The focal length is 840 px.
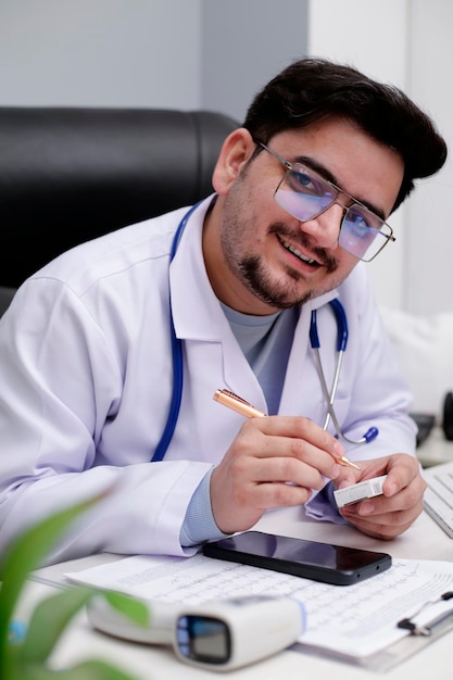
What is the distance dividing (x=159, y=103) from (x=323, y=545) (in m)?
1.85

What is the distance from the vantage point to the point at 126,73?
2.43 m

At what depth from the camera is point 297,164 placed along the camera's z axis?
48.7 inches

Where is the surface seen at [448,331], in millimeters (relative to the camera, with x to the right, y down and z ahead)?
(573, -21, 2178)

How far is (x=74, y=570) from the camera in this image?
2.97 ft

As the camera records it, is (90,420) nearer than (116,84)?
Yes

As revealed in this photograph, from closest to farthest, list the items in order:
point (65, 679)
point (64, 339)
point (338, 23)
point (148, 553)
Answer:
1. point (65, 679)
2. point (148, 553)
3. point (64, 339)
4. point (338, 23)

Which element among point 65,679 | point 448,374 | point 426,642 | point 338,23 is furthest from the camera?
point 338,23

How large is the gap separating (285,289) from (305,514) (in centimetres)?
33

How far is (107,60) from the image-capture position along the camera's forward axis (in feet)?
7.79

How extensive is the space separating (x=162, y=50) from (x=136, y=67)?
123 mm

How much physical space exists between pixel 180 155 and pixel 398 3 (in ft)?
5.05

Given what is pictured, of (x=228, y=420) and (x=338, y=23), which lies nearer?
(x=228, y=420)

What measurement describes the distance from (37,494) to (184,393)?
28 cm

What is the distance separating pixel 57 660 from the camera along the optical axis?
365mm

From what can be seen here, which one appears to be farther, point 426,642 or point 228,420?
point 228,420

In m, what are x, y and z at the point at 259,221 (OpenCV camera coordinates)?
(0.05, -0.18, 1.26)

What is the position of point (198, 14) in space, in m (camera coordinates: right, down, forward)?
(-0.09, -1.01, 2.63)

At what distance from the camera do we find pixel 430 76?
2.78 metres

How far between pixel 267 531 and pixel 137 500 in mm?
185

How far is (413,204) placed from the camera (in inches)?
112

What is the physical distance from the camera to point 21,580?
30 cm

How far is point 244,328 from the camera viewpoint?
1359mm
